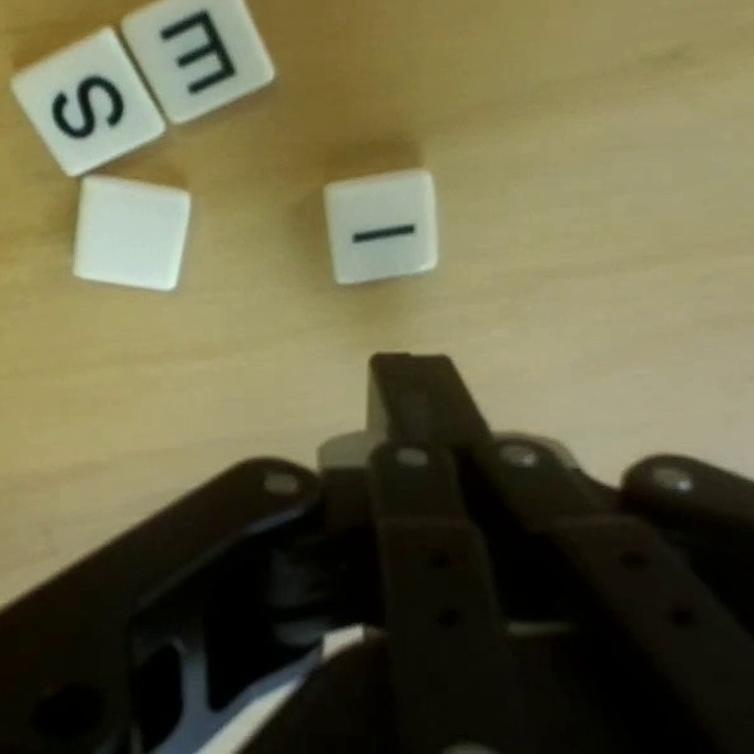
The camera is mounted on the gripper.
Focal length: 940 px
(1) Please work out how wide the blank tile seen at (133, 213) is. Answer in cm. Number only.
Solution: 1.8
